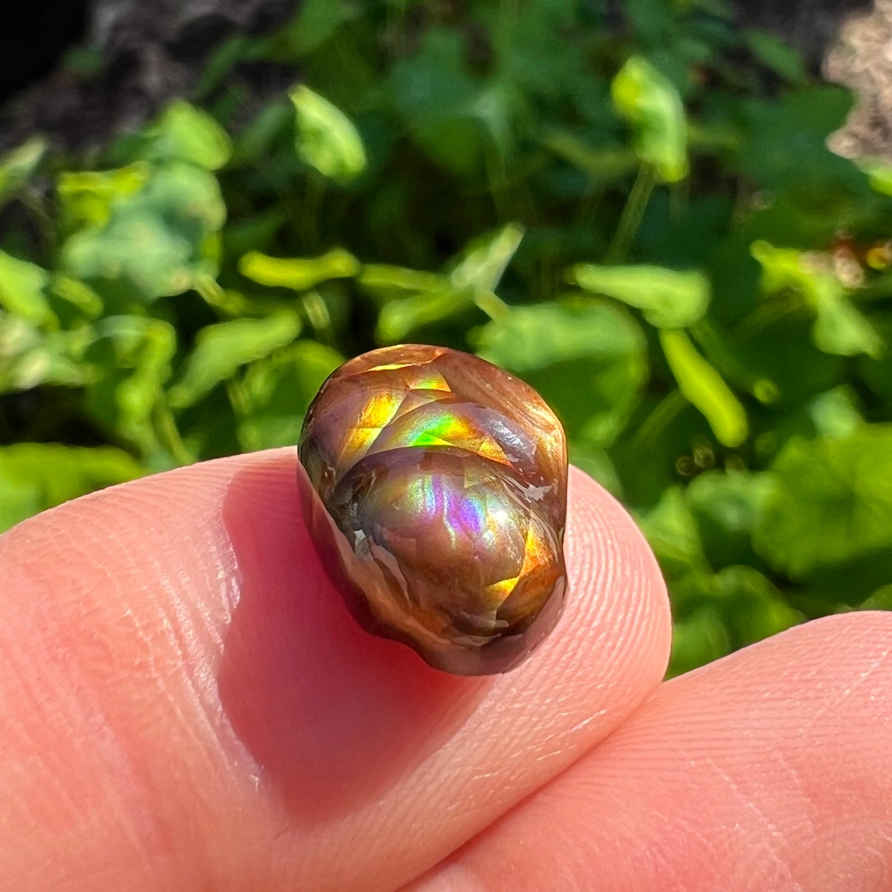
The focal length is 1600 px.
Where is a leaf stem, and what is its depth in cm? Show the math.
Location: (632, 213)
Edge pixels: (613, 262), (651, 164)
Size in pixels = √((651 - 613)² + (262 - 164)²) = 105 px
Real size ≈ 2.3 cm
Distance = focal length × real size / size in pixels = 1600 × 2.3 / 105 = 35.0 cm
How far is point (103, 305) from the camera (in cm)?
32.9
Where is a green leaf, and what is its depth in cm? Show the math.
Location: (575, 362)
Edge pixels: (501, 316), (637, 403)
Size in pixels = √((637 - 501)² + (403 - 316)²) = 161 px
Real size ≈ 3.2 cm
Distance = focal length × real size / size in pixels = 1600 × 3.2 / 161 = 31.8 cm
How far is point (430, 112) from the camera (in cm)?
34.6
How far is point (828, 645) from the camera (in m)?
0.266
